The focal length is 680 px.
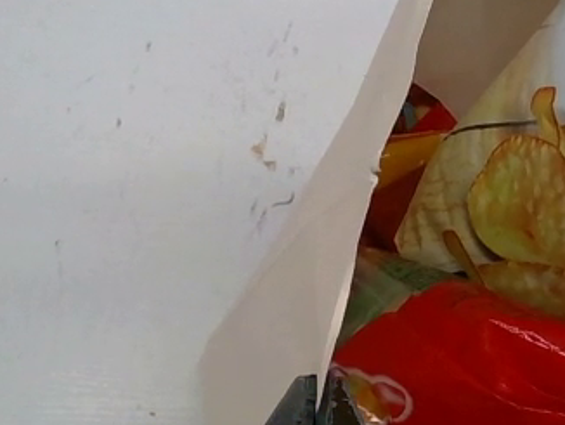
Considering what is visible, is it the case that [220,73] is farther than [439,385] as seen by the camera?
Yes

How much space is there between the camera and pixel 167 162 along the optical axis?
45.6 centimetres

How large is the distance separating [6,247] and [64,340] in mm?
70

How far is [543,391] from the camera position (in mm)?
163

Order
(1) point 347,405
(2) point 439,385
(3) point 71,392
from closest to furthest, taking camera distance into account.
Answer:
(1) point 347,405
(2) point 439,385
(3) point 71,392

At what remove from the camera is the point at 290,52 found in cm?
49.5

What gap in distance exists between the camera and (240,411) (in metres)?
0.391

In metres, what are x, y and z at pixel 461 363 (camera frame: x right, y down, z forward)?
(0.046, 0.039, 0.168)

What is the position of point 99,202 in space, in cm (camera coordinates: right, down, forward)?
(-11.4, -0.5, 44.3)

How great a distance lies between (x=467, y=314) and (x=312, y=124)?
31.6 centimetres

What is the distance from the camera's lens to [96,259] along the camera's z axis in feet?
1.406

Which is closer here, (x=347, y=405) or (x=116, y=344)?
(x=347, y=405)

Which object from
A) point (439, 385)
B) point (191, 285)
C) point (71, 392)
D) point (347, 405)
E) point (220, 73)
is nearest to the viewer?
point (347, 405)

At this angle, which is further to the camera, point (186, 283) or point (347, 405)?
point (186, 283)

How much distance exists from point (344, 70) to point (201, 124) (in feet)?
0.358

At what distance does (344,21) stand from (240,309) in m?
0.231

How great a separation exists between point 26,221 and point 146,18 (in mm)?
166

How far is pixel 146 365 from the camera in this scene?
405 mm

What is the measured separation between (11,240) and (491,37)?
0.306 metres

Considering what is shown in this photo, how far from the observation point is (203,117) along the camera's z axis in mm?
471

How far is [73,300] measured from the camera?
418mm

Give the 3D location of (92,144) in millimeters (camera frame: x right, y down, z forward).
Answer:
(-121, -42, 458)

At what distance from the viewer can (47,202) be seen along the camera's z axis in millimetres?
441
